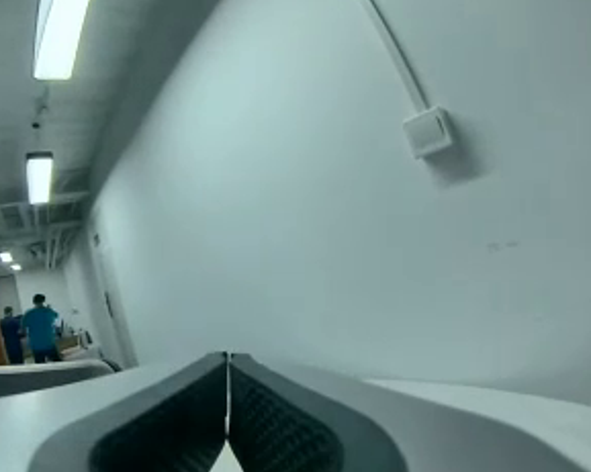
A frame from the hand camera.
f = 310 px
> Estimate the true distance between point x=516, y=252 and point x=193, y=64. Measure in inches.
approximately 52.9 in
> For this image, determine the depth of point x=516, y=252. Measure in inches.
approximately 23.2 in
> Now find how far point x=452, y=376 is from point x=199, y=158. Measure in inches.
approximately 48.0 in
> Distance between point x=273, y=236 and point x=193, y=78 please
Measure in inches.
approximately 31.8 in
> Give me the difference in range between point x=193, y=78 and point x=452, y=376, the first being farther. Measure in inches.
approximately 19.6 in
